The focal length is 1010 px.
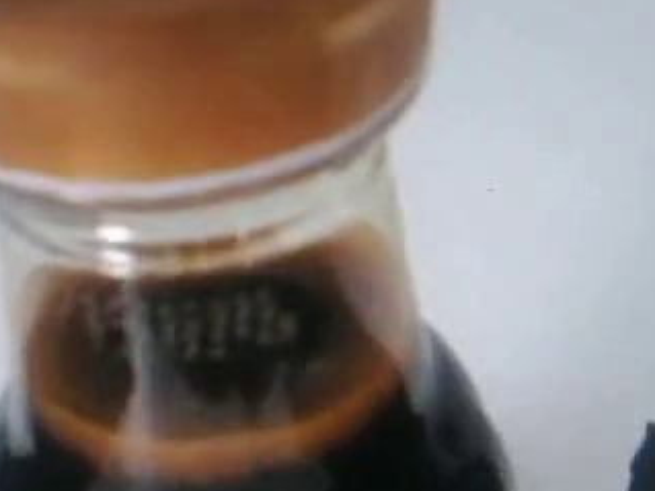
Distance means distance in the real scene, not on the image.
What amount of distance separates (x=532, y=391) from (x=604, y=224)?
0.093 meters

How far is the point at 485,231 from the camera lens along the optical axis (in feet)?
1.310

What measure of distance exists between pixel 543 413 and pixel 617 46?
23.8 cm

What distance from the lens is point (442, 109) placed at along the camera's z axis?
0.465 metres

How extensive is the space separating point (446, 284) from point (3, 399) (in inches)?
6.40

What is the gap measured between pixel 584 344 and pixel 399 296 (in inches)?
2.54

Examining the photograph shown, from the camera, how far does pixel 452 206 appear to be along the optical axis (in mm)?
412

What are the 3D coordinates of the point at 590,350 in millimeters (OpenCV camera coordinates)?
(88, 35, 351)

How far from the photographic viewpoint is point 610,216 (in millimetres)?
404

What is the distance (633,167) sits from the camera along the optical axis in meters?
0.427

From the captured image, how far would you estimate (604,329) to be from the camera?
358mm

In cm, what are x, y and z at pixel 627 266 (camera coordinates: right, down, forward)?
(10.9, 0.7, 38.2)

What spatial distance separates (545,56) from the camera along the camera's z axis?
49.7 cm

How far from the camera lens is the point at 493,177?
425 mm

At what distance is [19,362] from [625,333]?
209mm

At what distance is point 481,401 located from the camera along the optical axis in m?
0.334

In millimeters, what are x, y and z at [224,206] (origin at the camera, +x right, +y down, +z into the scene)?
(-42, -16, 413)
